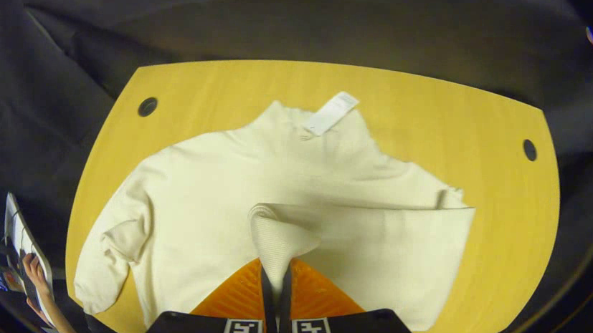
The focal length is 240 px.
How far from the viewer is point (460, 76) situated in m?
0.366

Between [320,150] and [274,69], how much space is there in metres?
0.233

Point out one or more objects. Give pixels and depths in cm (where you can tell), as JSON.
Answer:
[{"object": "ribbed sleeve cuff", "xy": [279, 235]}, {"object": "wooden table", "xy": [218, 85], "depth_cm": 44.0}, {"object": "cream sweater", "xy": [218, 196], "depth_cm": 33.8}]

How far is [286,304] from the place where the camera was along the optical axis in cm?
9.0

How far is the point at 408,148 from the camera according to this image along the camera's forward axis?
36.3cm

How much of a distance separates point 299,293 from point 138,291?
36.9 centimetres

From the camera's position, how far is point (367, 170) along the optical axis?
34.7 cm

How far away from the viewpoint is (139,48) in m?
0.401

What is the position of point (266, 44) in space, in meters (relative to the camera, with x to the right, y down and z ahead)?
(-0.056, -0.276, 0.396)

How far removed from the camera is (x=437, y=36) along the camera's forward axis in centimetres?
28.4

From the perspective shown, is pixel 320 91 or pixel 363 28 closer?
pixel 363 28

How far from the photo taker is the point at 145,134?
16.04 inches

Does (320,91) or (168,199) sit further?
(320,91)

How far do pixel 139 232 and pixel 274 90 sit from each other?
1.254ft

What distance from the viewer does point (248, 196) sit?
338mm

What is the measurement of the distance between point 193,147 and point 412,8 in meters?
0.464

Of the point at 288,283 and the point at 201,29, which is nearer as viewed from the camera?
the point at 288,283

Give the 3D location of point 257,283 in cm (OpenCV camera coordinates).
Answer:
(-1.9, 7.3, 10.8)
